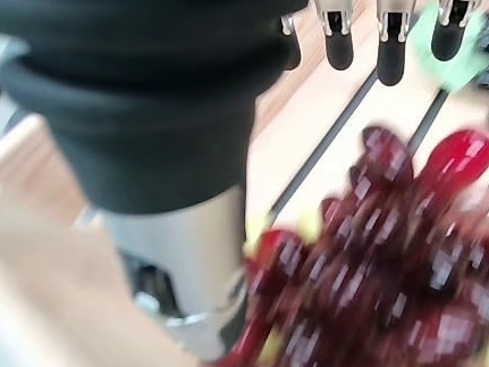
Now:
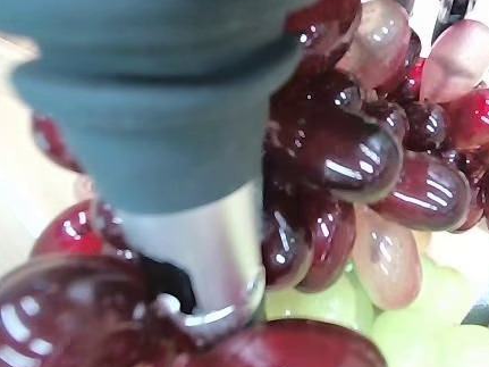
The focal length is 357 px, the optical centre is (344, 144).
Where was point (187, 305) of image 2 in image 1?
on the gripper
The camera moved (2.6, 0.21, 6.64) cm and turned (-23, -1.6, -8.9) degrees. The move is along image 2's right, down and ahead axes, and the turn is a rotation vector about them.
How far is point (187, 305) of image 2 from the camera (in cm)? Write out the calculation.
Match in image 1: it moves with the camera, so can't triangulate
Depth by eye ≈ 6.9 cm
